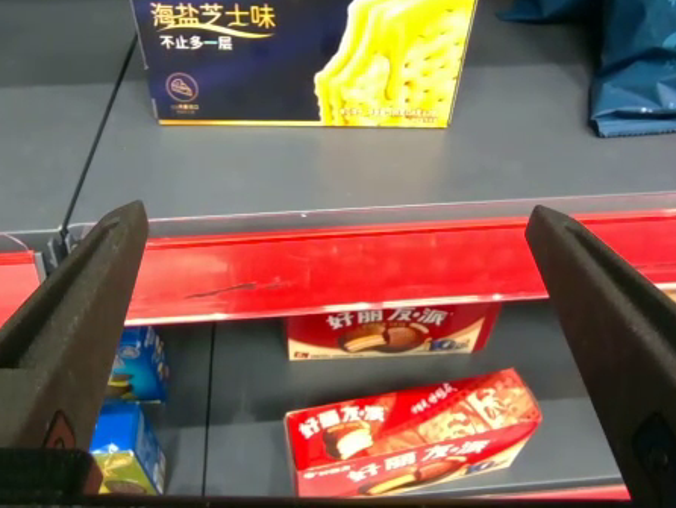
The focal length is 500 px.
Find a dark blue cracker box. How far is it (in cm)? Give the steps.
Location: (308, 38)
Endpoints: (140, 45), (467, 45)
Size in the image = 467 - 140 = 327 px
Physical size ~ 17.2 cm
Depth = focal length * physical size / size in the image = 500 * 17.2 / 327 = 26.3 cm
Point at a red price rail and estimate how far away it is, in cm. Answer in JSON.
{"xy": [325, 266], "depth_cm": 24.1}
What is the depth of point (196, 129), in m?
0.29
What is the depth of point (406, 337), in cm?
64.5
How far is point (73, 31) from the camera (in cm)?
38.3
